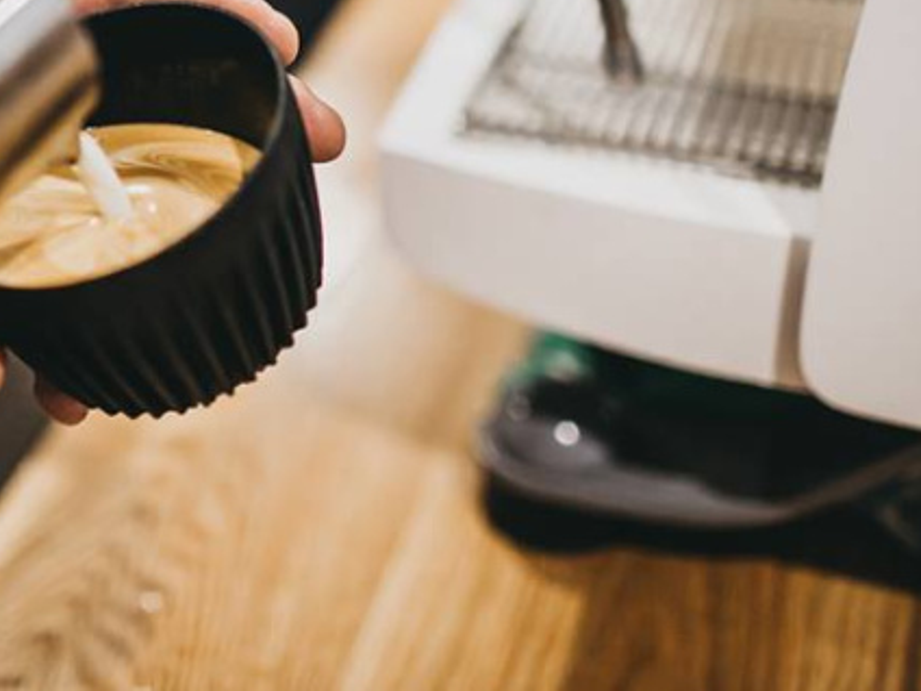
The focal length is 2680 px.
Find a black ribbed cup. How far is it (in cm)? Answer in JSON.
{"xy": [203, 272], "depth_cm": 68.4}
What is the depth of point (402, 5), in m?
1.29
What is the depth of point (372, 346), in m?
1.05
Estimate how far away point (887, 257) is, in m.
0.81
